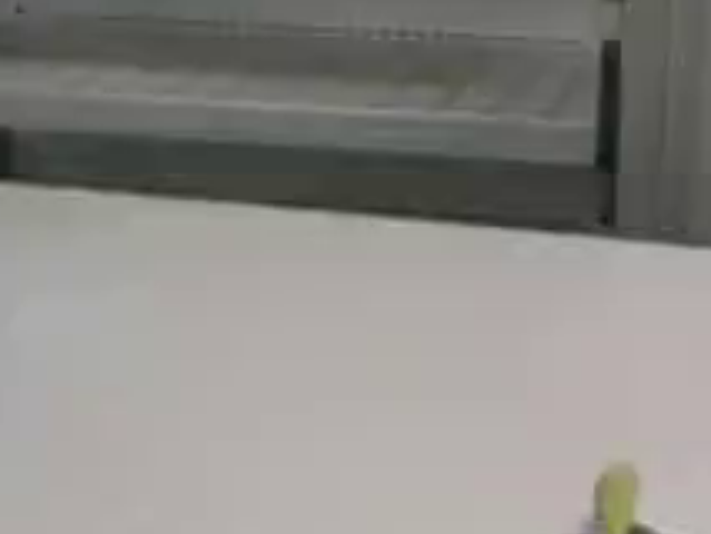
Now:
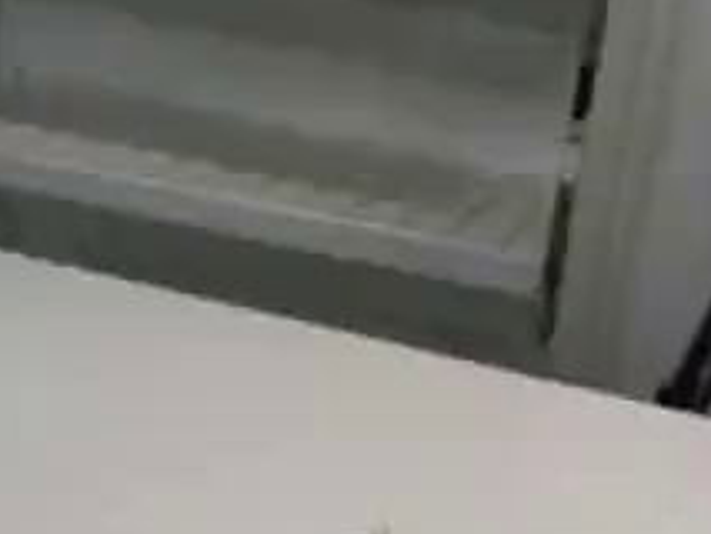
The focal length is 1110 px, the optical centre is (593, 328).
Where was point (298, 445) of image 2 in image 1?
[335, 352]
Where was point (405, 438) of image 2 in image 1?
[459, 329]
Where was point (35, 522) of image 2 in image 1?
[25, 482]
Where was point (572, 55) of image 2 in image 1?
out of view
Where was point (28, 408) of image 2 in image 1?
[18, 350]
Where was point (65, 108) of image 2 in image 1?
[71, 37]
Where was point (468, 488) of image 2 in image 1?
[541, 377]
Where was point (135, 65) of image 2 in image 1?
out of view
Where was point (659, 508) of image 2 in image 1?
out of view
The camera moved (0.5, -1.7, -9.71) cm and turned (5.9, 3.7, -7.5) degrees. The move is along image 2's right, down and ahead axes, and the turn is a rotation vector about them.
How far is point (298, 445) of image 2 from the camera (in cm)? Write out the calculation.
Match in image 1: (335, 352)
Lens distortion: small
Corrected for the turn = (335, 352) rotated by (-5.9, -3.7, 7.5) degrees = (248, 429)
Disparity in x = 248 - 298 = -50 px
Pixels from centre = 248 - 593 = -345 px
Depth = (focal length · move right - pixels from centre · move ahead) / disparity = (1110 · 0.5 - (-345) · (-9.71)) / (-50) = (555 - 3349.95) / (-50) = -2794.95 / (-50) = 55.9 cm
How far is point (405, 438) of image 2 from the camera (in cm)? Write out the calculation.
Match in image 1: (459, 329)
Lens distortion: small
Corrected for the turn = (459, 329) rotated by (-5.9, -3.7, 7.5) degrees = (378, 421)
Disparity in x = 378 - 405 = -27 px
Pixels from centre = 378 - 593 = -215 px
Depth = (focal length · move right - pixels from centre · move ahead) / disparity = (1110 · 0.5 - (-215) · (-9.71)) / (-27) = (555 - 2087.65) / (-27) = -1532.65 / (-27) = 56.8 cm
